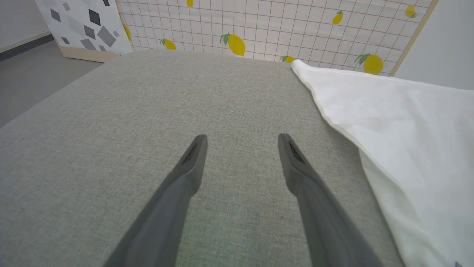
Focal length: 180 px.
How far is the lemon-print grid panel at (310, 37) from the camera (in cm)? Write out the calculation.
Actual size ≈ 125.5 cm
Opposite edges: (131, 37), (415, 37)
Apparent size = 415 - 131 = 284 px
Depth = focal length · actual size / apparent size = 180 · 125.5 / 284 = 79.5 cm
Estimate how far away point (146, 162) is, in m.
0.17
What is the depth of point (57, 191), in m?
0.14
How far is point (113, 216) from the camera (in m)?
0.13
